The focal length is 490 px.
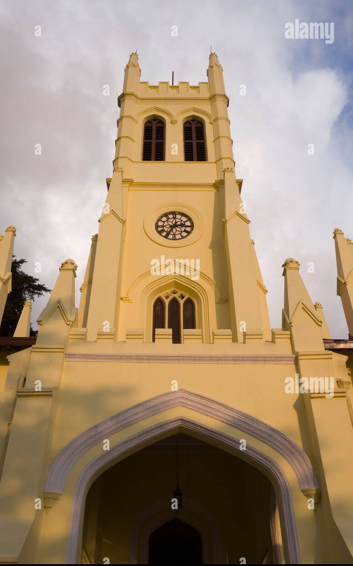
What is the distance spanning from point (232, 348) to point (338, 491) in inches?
121

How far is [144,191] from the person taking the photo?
763 inches

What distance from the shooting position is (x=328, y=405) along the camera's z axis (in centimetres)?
829

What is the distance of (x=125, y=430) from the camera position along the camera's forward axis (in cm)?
833

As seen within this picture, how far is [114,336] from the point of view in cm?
957

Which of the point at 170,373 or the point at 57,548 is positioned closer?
the point at 57,548

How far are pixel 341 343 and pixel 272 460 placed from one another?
544 centimetres

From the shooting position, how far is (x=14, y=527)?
693 centimetres

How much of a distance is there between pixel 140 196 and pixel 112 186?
1.44 meters

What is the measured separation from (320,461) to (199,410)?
216 cm

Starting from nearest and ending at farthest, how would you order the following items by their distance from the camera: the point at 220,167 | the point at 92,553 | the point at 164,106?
the point at 92,553 → the point at 220,167 → the point at 164,106

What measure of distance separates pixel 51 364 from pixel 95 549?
4920 millimetres

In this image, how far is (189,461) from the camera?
1240 centimetres

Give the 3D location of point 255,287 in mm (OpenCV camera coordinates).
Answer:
(2362, 122, 14467)

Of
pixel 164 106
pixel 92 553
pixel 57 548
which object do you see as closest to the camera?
pixel 57 548

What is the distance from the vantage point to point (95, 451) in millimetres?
8117

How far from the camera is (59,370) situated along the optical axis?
29.0 ft

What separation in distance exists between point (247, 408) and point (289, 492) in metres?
1.51

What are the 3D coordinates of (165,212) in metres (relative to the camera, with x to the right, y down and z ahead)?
(-0.43, -2.72, 18.69)

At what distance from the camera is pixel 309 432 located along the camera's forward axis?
832cm

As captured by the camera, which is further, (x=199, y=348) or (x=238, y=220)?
(x=238, y=220)

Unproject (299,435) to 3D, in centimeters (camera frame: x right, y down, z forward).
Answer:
(211, 262, 832)
